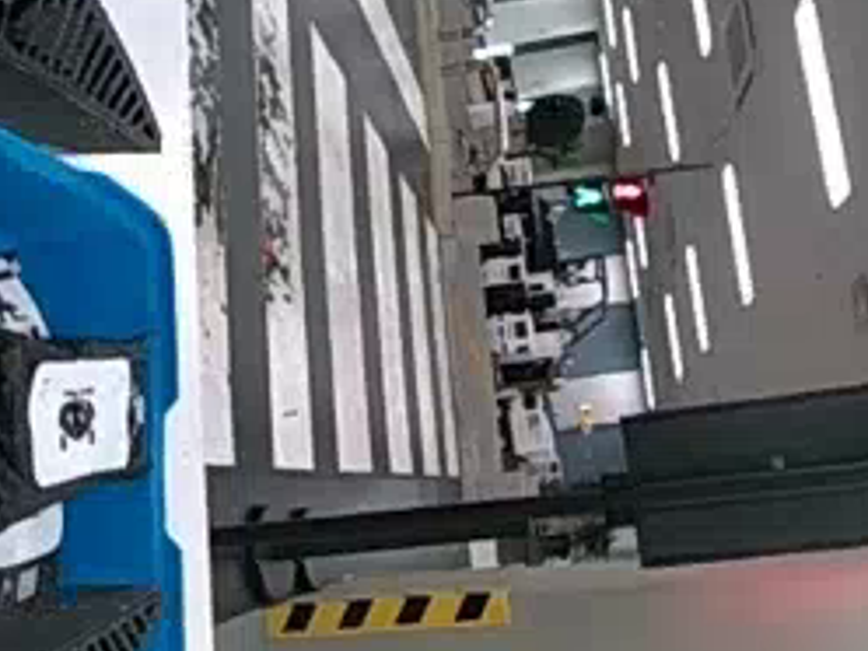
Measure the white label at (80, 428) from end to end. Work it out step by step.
True span ≈ 5.5 cm
Endpoints: (80, 362), (80, 477)
Span in the image = 477 - 362 = 115 px
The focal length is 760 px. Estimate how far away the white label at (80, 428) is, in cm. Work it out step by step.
Distance from the camera = focal length · true span / span in the image = 760 · 5.5 / 115 = 36.3 cm
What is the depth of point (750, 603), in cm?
221.1
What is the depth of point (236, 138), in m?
2.698
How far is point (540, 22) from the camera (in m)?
8.343
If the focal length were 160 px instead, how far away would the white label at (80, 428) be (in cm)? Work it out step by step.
Distance from the camera = focal length · true span / span in the image = 160 · 5.5 / 115 = 7.7 cm
